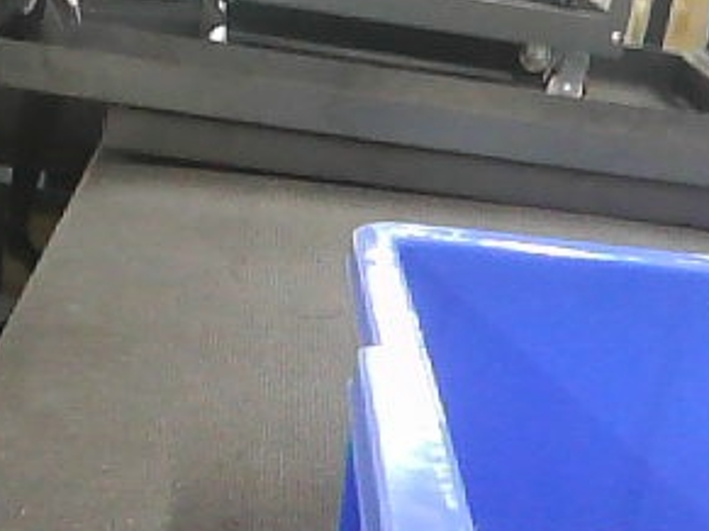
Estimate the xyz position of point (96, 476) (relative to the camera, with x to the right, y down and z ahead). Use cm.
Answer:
(-12.5, 10.3, 59.8)

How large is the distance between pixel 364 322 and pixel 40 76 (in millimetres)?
667

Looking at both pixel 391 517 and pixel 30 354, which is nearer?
pixel 391 517

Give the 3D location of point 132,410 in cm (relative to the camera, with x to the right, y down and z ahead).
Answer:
(-11.9, 7.8, 66.1)

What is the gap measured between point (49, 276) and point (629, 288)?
45.7 centimetres

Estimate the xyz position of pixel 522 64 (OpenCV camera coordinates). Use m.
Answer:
(0.261, -0.314, 1.869)

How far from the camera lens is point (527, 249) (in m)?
0.466

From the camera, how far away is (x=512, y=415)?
0.490 metres

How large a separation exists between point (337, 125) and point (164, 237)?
205 millimetres

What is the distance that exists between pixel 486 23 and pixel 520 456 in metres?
1.385

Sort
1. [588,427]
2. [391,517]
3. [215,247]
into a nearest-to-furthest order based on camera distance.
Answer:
[391,517], [588,427], [215,247]

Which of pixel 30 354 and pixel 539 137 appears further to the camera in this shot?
pixel 539 137

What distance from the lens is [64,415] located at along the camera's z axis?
2.128 feet

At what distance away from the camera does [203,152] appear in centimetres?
104.2

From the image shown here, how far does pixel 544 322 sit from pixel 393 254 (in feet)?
0.248

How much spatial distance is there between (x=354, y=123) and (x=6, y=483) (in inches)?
20.54

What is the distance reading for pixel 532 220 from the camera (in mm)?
1018

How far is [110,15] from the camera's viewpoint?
147.9 cm

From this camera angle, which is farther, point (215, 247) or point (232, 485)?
point (215, 247)

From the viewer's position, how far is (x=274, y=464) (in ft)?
2.043

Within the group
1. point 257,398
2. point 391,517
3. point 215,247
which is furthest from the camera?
point 215,247

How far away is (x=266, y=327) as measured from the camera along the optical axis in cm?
77.6

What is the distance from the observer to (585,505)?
1.670ft
